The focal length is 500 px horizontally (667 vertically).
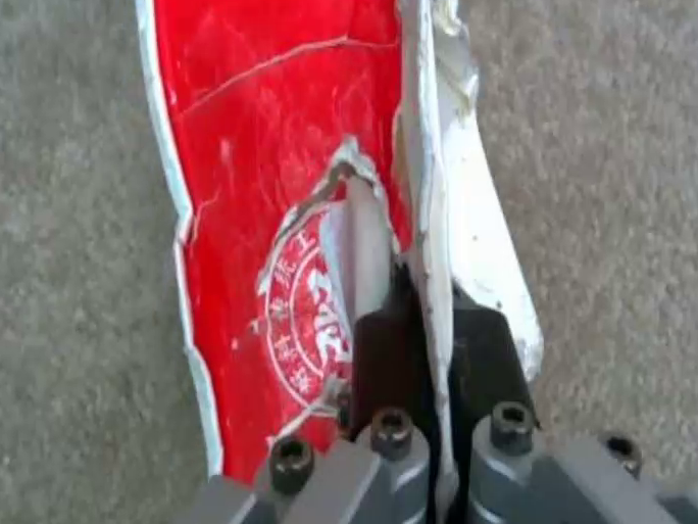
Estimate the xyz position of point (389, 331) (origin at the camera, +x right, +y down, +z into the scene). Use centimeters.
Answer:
(0.9, 1.2, 11.4)

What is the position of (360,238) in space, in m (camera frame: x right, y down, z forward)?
(0.003, -0.004, 0.131)

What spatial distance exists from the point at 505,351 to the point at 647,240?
0.082 metres

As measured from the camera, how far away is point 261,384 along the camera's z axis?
0.134 metres

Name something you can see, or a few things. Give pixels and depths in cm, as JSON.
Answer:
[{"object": "packet", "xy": [260, 181], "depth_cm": 14.1}]

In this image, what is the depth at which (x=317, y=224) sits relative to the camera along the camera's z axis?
0.137 m

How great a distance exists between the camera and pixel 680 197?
0.525ft

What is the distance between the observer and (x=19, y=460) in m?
0.137

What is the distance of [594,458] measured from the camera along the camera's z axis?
0.246ft

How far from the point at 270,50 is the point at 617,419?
0.130m

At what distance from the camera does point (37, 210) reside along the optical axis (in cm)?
15.5

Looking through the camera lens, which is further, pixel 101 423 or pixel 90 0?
pixel 90 0

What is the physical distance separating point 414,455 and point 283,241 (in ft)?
0.217

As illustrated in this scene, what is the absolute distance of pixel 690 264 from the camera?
0.510 feet

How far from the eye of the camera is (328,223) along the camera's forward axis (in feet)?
0.448

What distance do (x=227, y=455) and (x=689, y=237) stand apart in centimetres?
15.3

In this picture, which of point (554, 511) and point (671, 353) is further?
point (671, 353)

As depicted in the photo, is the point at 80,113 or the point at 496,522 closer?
the point at 496,522
